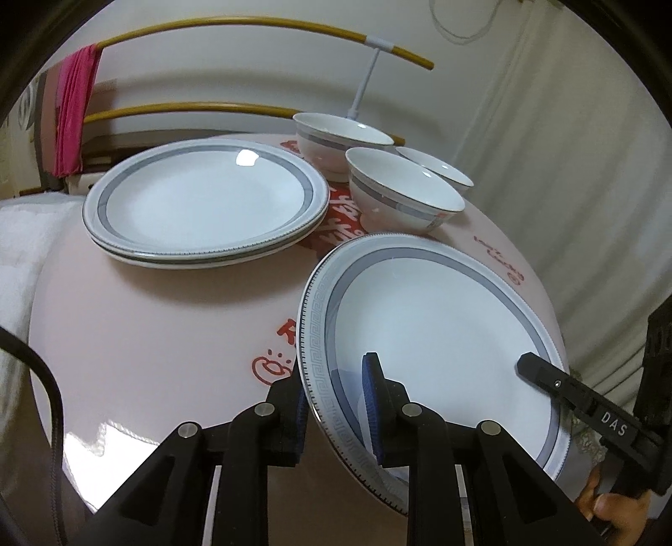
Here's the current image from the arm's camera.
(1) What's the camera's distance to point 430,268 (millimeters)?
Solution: 197mm.
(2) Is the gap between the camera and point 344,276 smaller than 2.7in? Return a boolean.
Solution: False
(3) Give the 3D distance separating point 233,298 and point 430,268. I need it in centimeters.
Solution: 14.9cm.
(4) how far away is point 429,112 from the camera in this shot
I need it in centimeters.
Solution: 116.5cm.
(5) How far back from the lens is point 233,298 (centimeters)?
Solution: 16.5cm.
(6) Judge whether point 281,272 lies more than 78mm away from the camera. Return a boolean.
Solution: True
